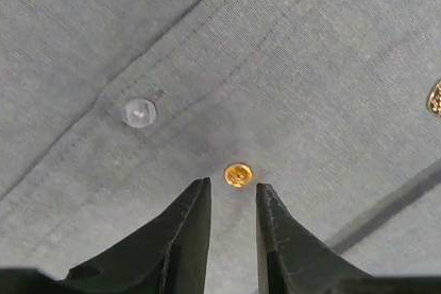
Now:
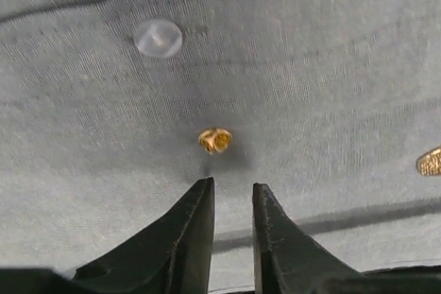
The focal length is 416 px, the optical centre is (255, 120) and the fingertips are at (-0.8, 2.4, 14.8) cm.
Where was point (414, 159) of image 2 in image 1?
[422, 107]
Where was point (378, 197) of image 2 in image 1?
[425, 157]
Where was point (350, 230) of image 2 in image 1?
[419, 201]
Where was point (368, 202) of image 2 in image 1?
[419, 166]
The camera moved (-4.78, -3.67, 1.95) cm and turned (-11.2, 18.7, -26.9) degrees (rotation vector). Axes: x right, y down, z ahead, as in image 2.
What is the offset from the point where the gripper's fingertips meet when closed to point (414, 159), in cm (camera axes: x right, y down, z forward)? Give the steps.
In image 1: (422, 107)
Lens distortion: small
Without the rotation = (422, 107) rotated by (11.2, -18.7, 26.9) degrees = (290, 73)
Parallax in x = 290 - 414 = -124 px
Pixels from centre = 290 - 255 = 35 px
Depth = (focal length · move right - pixels from centre · move ahead) / parallax = (416 · (-4.78) - 35 · 1.95) / (-124) = (-1988.48 - 68.25) / (-124) = -2056.73 / (-124) = 16.6 cm
Right of the camera = (x - centre x) · depth / focal length = (414 - 255) · 16.6 / 416 = 6.3 cm
Down from the camera = (y - centre y) · depth / focal length = (159 - 120) · 16.6 / 416 = 1.6 cm
From the fingertips = (right, down, depth) - fingertips = (6.3, 1.6, 16.6) - (-0.8, 2.4, 14.8) = (7.1, -0.8, 1.8) cm
Between the fingers? no
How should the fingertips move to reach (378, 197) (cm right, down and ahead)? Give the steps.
In image 1: (425, 157)
Lens distortion: small
Without the rotation = (425, 157) rotated by (11.2, -18.7, 26.9) degrees = (270, 115)
Parallax in x = 270 - 378 = -108 px
Pixels from centre = 270 - 255 = 15 px
Depth = (focal length · move right - pixels from centre · move ahead) / parallax = (416 · (-4.78) - 15 · 1.95) / (-108) = (-1988.48 - 29.25) / (-108) = -2017.73 / (-108) = 18.7 cm
Right of the camera = (x - centre x) · depth / focal length = (378 - 255) · 18.7 / 416 = 5.5 cm
Down from the camera = (y - centre y) · depth / focal length = (197 - 120) · 18.7 / 416 = 3.5 cm
From the fingertips = (right, down, depth) - fingertips = (5.5, 3.5, 18.7) - (-0.8, 2.4, 14.8) = (6.3, 1.1, 3.9) cm
Between the fingers? no
